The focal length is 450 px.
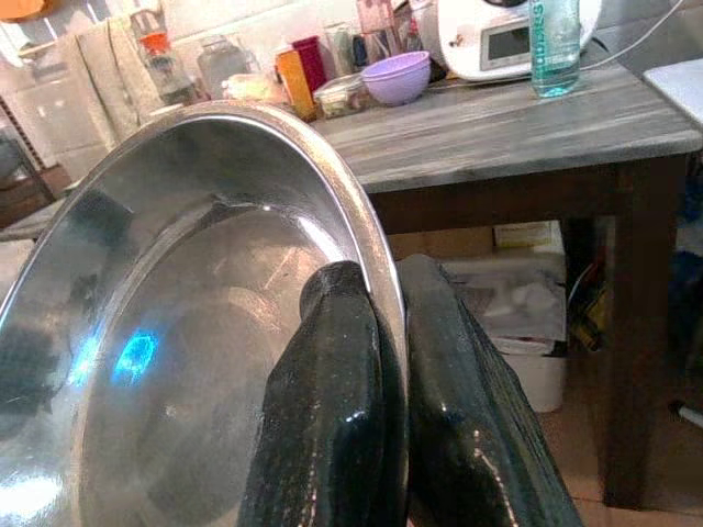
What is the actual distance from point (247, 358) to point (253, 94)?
94.3 cm

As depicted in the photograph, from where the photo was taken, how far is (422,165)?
59.1 centimetres

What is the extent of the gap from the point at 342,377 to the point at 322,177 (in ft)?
0.15

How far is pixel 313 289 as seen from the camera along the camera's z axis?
0.285 feet

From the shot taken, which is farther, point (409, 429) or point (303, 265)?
point (303, 265)

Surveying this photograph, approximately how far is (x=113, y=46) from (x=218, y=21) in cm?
32.2

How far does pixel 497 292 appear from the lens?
1.02 metres

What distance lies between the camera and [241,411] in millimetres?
132

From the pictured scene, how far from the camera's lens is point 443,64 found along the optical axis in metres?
0.99

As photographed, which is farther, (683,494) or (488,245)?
(488,245)

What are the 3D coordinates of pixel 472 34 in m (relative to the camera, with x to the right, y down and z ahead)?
(0.233, -0.429, 0.858)

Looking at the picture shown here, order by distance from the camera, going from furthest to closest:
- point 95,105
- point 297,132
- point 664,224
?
point 95,105 → point 664,224 → point 297,132

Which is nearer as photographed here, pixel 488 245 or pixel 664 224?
pixel 664 224

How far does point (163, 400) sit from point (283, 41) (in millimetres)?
1198

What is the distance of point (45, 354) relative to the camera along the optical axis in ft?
0.57

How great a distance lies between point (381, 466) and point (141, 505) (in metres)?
0.12

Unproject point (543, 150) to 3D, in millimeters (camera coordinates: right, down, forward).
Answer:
(225, -125, 525)

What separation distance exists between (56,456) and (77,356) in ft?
0.12

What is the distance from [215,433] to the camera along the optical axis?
0.14 metres

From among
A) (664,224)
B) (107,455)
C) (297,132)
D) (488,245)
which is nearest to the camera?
(297,132)

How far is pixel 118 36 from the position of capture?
122.8 centimetres

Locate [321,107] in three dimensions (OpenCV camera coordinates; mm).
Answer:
(-68, -326, 970)

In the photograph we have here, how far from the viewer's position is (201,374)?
149mm
